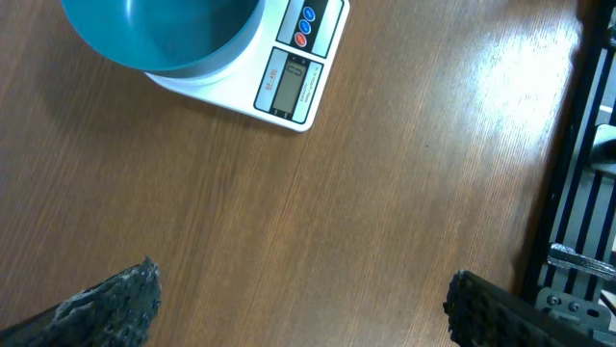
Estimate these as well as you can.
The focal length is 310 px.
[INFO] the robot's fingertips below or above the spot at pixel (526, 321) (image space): above
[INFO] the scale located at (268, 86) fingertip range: 0.259 meters
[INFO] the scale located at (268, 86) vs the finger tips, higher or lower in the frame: higher
